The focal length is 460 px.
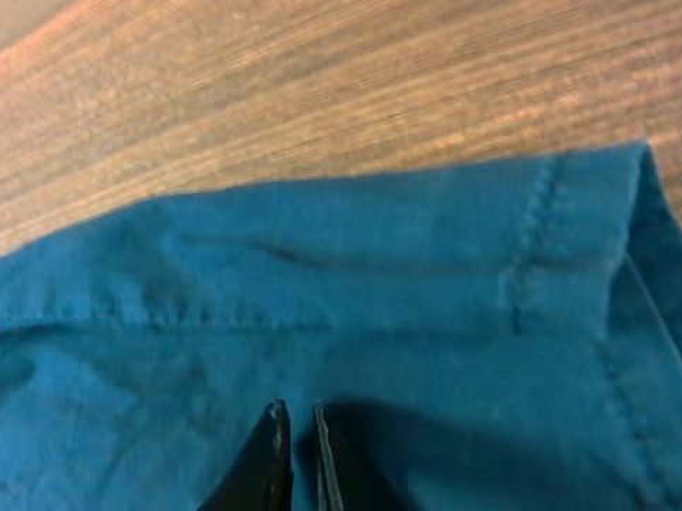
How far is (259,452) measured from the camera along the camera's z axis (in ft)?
0.226

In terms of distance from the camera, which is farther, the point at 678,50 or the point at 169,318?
the point at 169,318

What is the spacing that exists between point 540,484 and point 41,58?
0.248m

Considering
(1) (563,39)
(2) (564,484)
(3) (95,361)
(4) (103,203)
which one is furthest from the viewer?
(4) (103,203)

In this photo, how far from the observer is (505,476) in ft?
0.293

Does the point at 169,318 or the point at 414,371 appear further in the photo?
the point at 169,318

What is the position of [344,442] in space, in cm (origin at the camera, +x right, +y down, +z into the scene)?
(0.0, 2.9, 7.3)

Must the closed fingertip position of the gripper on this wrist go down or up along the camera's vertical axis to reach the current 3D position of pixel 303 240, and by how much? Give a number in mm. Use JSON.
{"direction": "up", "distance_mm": 38}

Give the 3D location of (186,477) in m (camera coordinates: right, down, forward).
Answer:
(-0.039, 0.056, 0.113)

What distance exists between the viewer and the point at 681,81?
0.320 ft

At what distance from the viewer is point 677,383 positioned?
0.083 m

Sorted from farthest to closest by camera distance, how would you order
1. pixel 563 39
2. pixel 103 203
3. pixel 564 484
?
pixel 103 203, pixel 563 39, pixel 564 484

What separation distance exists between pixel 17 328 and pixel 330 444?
0.133 metres

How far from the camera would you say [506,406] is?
0.092 m

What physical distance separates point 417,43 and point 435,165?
3.8cm

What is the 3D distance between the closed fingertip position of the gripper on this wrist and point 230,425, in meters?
0.029

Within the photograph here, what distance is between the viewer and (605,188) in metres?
0.095

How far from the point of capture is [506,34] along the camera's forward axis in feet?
0.379

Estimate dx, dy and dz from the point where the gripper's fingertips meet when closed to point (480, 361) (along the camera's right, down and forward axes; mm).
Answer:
(35, -13, 2)

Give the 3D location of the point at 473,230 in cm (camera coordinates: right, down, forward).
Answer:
(2.9, -0.5, 10.2)

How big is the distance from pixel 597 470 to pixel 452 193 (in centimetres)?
6.0

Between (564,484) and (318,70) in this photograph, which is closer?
(564,484)

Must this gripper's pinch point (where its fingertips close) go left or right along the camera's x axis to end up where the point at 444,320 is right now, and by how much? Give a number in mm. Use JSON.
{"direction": "right", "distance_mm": 28}

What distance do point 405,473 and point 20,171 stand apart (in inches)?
7.42

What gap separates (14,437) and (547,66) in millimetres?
184

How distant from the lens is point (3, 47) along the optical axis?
0.219 meters

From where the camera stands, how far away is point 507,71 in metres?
0.113
